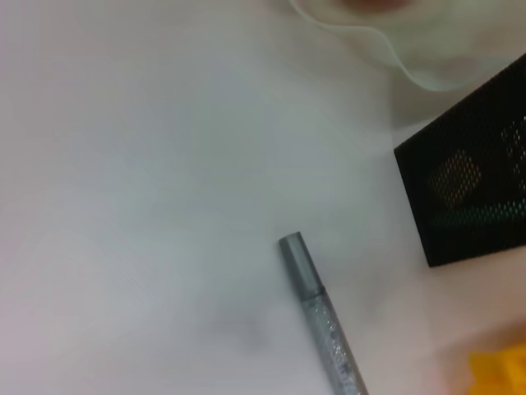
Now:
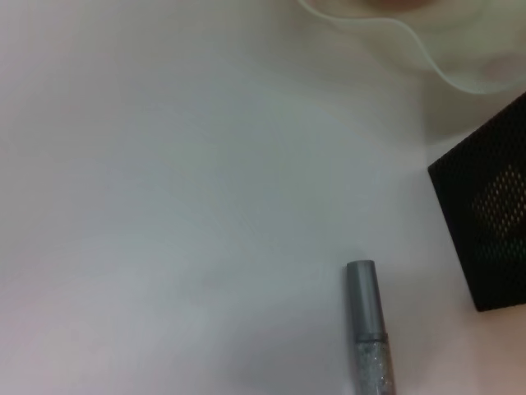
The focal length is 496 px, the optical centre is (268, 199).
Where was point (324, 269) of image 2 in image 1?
[308, 231]
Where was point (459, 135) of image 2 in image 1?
[420, 124]
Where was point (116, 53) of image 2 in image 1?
[133, 43]
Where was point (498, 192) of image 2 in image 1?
[448, 170]
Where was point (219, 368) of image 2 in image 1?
[223, 308]
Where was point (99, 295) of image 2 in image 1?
[125, 248]
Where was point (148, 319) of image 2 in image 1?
[165, 268]
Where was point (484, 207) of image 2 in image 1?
[437, 183]
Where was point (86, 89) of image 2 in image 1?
[108, 73]
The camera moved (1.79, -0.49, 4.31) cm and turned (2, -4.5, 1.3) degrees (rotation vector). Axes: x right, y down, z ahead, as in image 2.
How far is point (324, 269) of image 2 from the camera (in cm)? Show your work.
In image 1: (308, 231)
Lens distortion: small
With the camera's turn undone = (308, 231) rotated by (-2, 4.5, -1.3) degrees = (349, 247)
Shift in x = 349 - 324 = 25 px
Pixels from centre = 349 - 268 = 81 px
Depth = (focal length * move right - pixels from centre * move ahead) / shift = (496 * 1.79 - 81 * 4.31) / 25 = (887.84 - 349.11) / 25 = 538.73 / 25 = 21.5 cm
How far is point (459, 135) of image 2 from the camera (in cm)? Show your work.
In image 1: (420, 124)
Lens distortion: small
With the camera's turn undone = (420, 124) rotated by (-2, 4.5, -1.3) degrees = (461, 136)
Shift in x = 461 - 459 = 2 px, too small to triangulate
Estimated depth: about 25.0 cm
